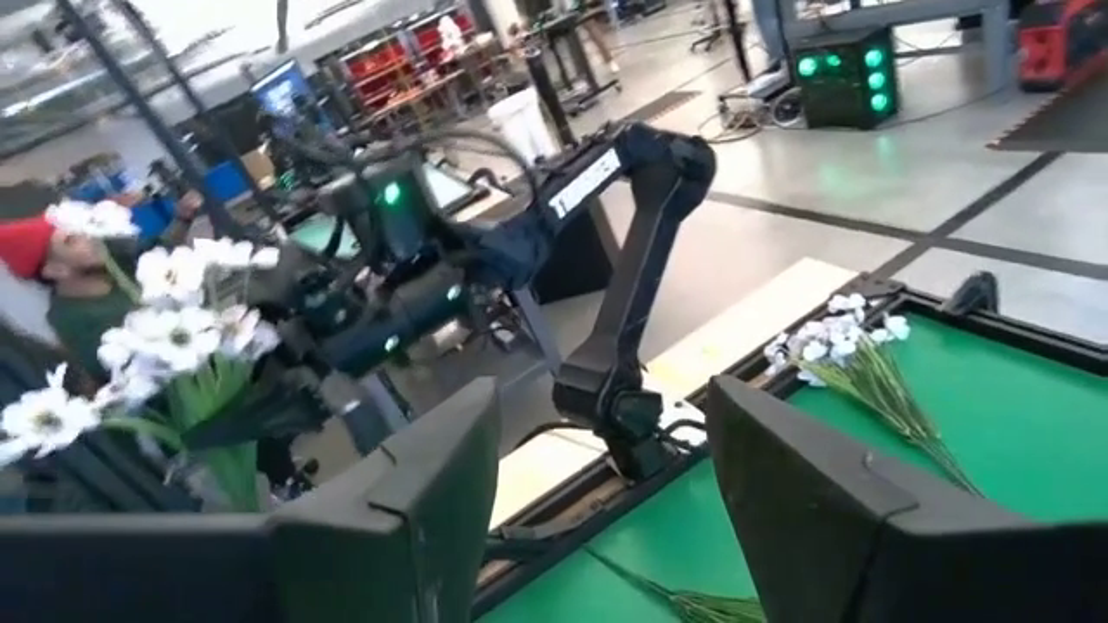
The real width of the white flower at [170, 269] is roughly 4 cm.
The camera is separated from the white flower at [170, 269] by 33 cm.
